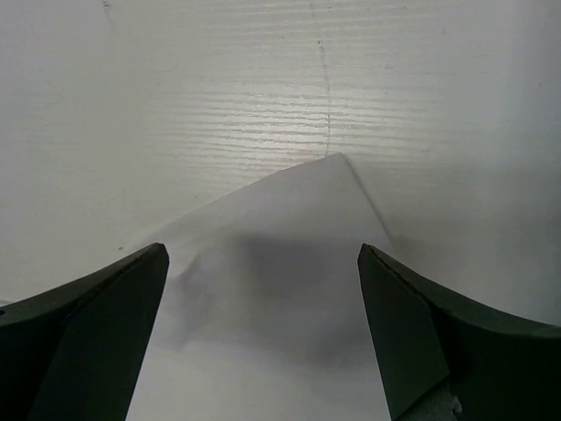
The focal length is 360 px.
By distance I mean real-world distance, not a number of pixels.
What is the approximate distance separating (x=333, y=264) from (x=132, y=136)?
0.475 feet

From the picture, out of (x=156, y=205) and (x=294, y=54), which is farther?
(x=156, y=205)

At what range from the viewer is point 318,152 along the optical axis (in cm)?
20.2

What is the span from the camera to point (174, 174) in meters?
0.217

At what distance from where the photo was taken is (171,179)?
218 mm

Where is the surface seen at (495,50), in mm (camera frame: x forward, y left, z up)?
(182, -110, 81)

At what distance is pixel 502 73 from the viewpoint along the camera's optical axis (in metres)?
0.183

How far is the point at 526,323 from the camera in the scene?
0.073 meters

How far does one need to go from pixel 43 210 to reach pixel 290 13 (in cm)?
20.0

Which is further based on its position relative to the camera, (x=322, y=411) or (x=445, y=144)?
(x=322, y=411)

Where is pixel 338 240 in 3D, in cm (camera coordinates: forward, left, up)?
(20.6, -3.3, -1.7)

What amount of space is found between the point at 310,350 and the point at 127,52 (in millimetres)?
211

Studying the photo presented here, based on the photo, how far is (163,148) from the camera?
0.710 ft

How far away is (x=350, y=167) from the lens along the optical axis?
200mm

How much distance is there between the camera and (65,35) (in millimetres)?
218

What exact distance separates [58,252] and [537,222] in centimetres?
29.0

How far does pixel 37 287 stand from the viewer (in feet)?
0.798

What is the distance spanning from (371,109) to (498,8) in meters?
0.077

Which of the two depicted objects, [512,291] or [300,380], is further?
[300,380]

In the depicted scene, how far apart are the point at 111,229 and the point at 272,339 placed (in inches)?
4.91

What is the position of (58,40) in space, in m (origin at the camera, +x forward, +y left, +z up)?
(0.219, 0.137, 0.105)
